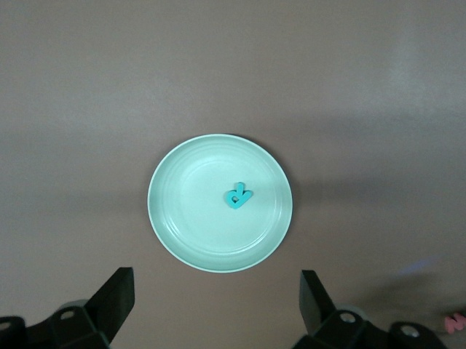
> Distance between end-effector fingertips and the plate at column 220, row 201?
246 millimeters
